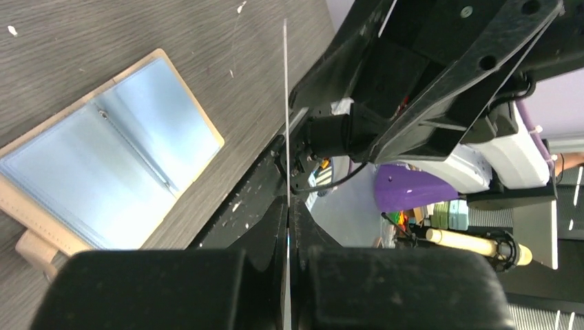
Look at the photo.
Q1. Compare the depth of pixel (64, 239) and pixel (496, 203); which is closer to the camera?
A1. pixel (64, 239)

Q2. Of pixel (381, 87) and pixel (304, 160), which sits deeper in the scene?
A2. pixel (304, 160)

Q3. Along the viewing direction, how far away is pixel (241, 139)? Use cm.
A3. 33.4

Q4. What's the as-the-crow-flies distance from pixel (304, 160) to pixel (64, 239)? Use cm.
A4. 29.8

